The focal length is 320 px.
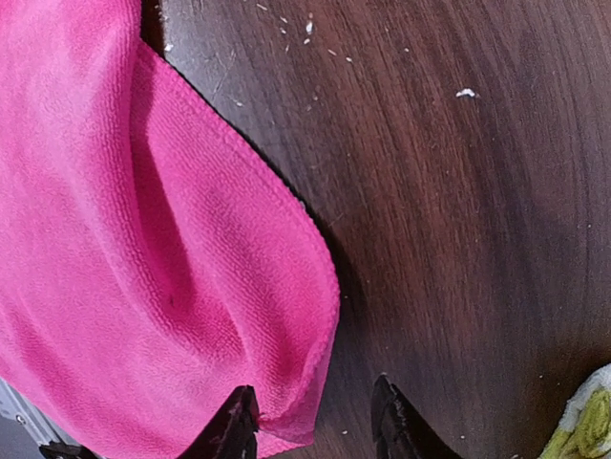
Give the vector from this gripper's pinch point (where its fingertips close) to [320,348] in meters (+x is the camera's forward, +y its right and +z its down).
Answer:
(0.010, 0.002, -0.015)

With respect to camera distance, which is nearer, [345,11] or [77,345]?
[345,11]

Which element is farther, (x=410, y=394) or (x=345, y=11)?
(x=410, y=394)

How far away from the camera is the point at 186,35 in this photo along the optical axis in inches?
3.72

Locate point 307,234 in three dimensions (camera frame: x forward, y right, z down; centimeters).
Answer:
(10.4, -0.1, 0.2)

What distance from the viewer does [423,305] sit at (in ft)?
0.361

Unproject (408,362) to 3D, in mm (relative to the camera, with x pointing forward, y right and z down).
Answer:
(116, 38, 53)

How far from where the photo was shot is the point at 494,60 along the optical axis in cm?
8.9

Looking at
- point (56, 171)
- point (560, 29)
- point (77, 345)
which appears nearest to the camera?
point (560, 29)

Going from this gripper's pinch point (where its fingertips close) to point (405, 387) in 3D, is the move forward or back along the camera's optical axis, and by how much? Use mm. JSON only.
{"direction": "forward", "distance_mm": 27}

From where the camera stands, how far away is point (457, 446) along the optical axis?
126mm

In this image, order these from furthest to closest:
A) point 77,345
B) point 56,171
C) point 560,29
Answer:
point 77,345 > point 56,171 > point 560,29

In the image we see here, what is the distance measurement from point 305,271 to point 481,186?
67 mm

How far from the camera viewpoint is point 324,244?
0.105m

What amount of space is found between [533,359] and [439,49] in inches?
5.21

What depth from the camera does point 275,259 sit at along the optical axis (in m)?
0.106

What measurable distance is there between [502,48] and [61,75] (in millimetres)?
166

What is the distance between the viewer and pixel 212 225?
103mm

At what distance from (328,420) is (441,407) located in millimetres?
51

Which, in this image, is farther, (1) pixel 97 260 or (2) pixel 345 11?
(1) pixel 97 260

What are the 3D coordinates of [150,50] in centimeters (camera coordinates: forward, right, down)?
(9.4, -5.7, -6.3)

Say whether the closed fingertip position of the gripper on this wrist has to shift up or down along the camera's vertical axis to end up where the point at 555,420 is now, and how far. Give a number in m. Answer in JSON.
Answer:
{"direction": "down", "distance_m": 0.052}

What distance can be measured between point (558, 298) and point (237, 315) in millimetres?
128

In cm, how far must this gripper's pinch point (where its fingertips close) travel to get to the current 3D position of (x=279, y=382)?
1.5

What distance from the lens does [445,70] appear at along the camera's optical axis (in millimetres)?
92

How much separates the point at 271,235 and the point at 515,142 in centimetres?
9.1

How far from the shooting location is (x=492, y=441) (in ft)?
0.409
